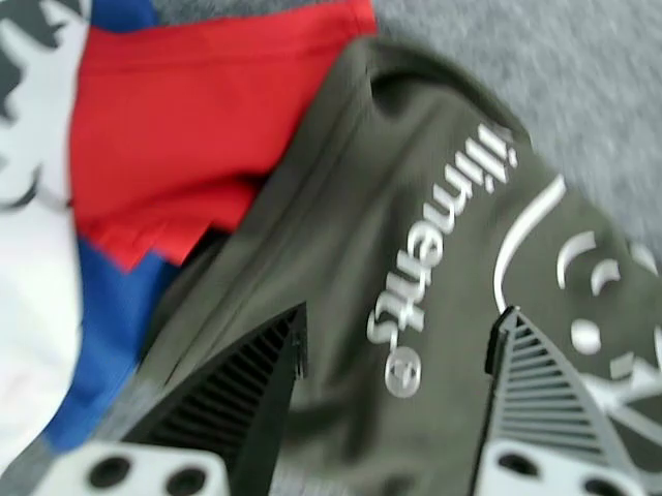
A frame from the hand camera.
| the point at (344, 83) or the point at (273, 380) farther away | the point at (344, 83) |
| the blue cloth at (104, 342) depth value | 0.163 meters |
| 3D distance between the blue cloth at (104, 342) and the point at (344, 83) | 0.122 meters |
| the point at (32, 403) depth from viewpoint | 0.156 meters |
| the point at (21, 457) distance to camera | 0.171 meters |
| depth to the point at (519, 107) | 0.200 meters |
| depth at the point at (159, 428) | 0.083 meters |
